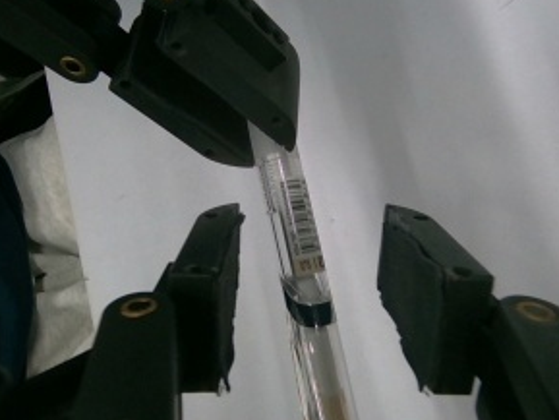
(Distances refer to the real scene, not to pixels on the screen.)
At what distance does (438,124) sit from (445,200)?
1.21 inches

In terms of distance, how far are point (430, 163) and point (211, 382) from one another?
129 mm

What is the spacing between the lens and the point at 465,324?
0.227 feet

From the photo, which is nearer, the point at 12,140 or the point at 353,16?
the point at 353,16

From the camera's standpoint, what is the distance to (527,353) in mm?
56

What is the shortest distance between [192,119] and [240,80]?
19 millimetres

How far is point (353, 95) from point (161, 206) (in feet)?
0.339

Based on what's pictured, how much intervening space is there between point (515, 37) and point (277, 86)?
12.3 cm

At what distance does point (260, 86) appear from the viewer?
90 mm

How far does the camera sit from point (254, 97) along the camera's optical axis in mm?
91

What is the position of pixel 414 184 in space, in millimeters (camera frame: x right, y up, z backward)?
(55, 10, -172)

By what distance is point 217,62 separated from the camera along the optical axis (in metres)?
0.083

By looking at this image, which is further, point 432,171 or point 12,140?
point 12,140

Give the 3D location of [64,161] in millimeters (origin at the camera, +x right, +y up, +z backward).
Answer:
(-115, 26, -221)

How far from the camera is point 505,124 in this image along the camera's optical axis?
0.538 ft

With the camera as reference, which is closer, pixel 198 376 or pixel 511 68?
pixel 198 376

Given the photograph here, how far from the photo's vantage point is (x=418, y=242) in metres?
0.079

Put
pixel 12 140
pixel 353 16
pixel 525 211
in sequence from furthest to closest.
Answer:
pixel 12 140
pixel 353 16
pixel 525 211

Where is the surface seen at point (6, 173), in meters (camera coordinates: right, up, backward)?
(-0.243, 0.033, -0.365)

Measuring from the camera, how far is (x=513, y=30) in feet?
0.543

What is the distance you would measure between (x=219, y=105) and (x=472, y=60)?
0.380 feet

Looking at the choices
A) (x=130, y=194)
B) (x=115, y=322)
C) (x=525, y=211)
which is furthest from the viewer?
(x=130, y=194)

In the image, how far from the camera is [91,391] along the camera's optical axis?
0.172ft
